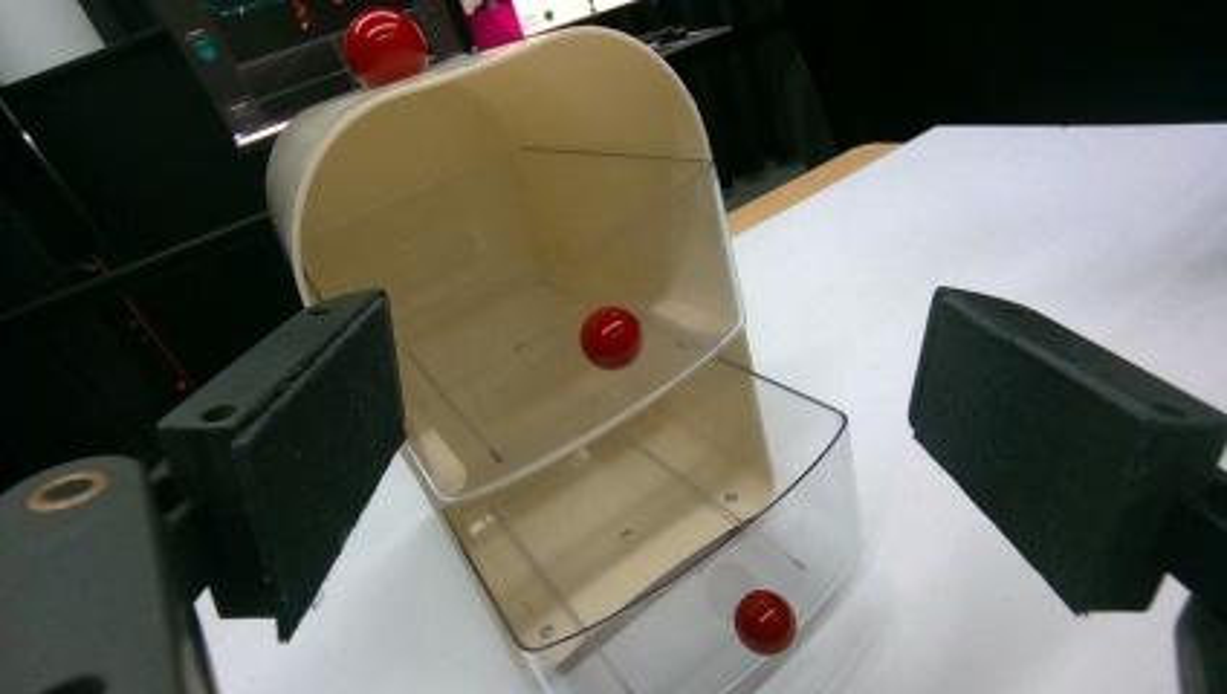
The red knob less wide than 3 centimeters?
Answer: yep
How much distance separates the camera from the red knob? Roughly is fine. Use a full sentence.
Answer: Relative to the camera, the red knob sits at a depth of 18 centimeters.
